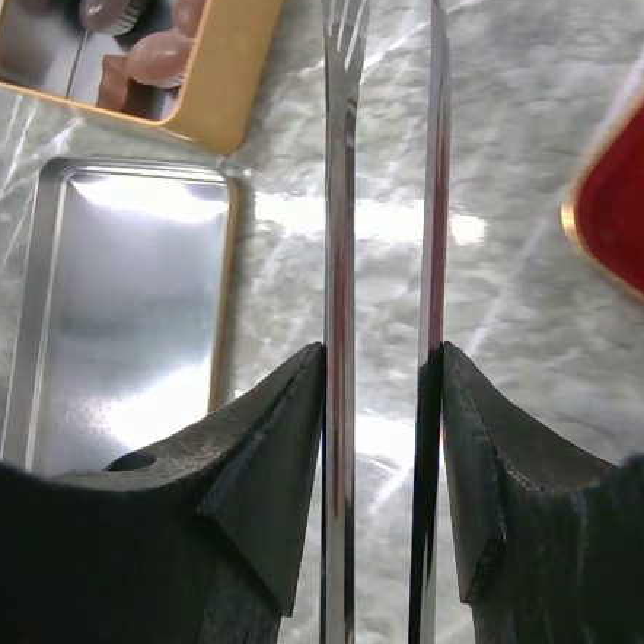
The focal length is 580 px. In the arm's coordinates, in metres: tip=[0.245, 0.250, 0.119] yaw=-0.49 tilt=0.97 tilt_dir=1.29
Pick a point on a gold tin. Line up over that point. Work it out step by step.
Gold tin: pixel (42, 54)
Where the gripper would land: (464, 348)
Offset right in the image ≈ -0.212 m
Offset up in the image ≈ 0.149 m
Image right, in the arm's axes = (cos(yaw), sin(yaw)) = (cos(-0.49), sin(-0.49)) = (0.882, -0.471)
Image up, in the arm's axes = (-sin(yaw), cos(yaw)) = (0.471, 0.882)
Move = offset right × image right + offset up × image up = -0.212 × (0.882, -0.471) + 0.149 × (0.471, 0.882) = (-0.117, 0.231) m
New position = tip + move = (0.245, 0.250) + (-0.117, 0.231) = (0.128, 0.481) m
Distance to move = √((-0.117)² + 0.231²) = 0.259 m
Lined up before moving (within 0.02 m)? 0.259 ≥ 0.02, so no
